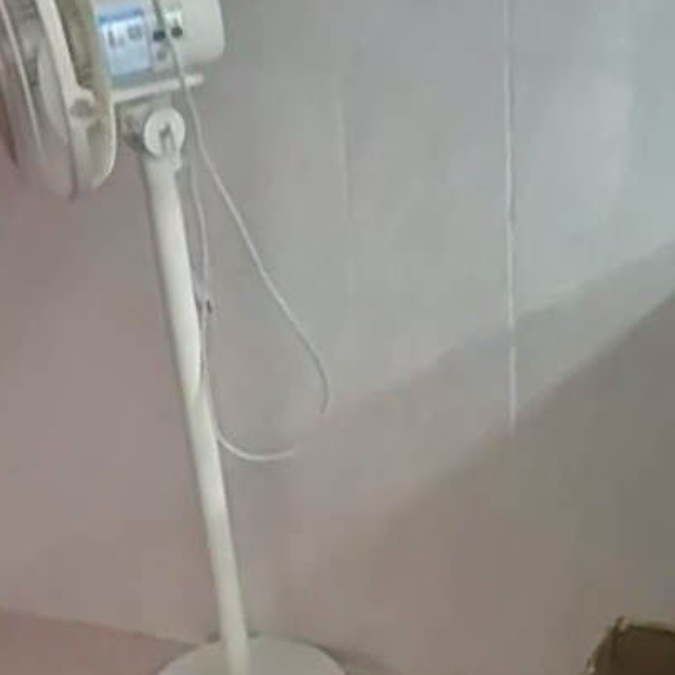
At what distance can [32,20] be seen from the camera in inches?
46.61

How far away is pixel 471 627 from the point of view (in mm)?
1835

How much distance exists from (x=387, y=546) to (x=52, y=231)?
2.344 feet

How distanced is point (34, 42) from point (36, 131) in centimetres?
8.8

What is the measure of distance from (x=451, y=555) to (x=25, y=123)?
3.082 feet

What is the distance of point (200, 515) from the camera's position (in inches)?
63.89

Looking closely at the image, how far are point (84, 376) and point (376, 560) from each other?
22.54 inches

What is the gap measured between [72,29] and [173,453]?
61.5 centimetres

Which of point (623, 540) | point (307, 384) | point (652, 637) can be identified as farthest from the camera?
point (623, 540)

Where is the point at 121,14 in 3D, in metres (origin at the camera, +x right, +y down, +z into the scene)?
(-0.215, -0.321, 1.268)

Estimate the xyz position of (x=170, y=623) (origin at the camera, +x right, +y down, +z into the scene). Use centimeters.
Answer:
(-23.6, 40.3, 172.8)

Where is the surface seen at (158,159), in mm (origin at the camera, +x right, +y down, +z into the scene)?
(-200, -197, 1408)

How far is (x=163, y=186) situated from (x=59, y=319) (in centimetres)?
30.8

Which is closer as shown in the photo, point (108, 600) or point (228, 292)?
point (228, 292)

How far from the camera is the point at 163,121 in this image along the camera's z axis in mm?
1363

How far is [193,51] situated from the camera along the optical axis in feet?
4.320

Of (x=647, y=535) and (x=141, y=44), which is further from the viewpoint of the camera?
(x=647, y=535)

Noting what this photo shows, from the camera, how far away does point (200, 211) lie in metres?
1.460

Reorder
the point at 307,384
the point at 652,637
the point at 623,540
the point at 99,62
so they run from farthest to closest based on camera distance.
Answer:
the point at 623,540
the point at 307,384
the point at 99,62
the point at 652,637

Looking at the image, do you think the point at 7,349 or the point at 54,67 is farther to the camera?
the point at 7,349

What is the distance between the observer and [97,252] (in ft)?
5.052

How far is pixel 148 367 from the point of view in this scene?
157.6cm

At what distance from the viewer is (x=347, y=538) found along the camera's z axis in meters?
1.962
